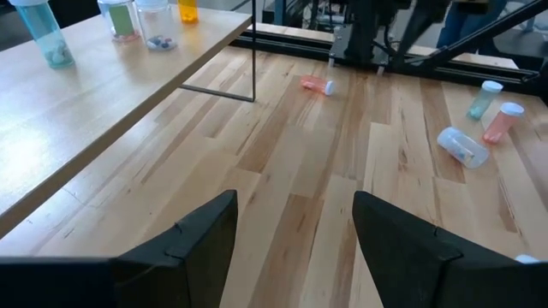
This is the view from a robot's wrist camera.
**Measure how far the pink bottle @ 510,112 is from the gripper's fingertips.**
17.2in

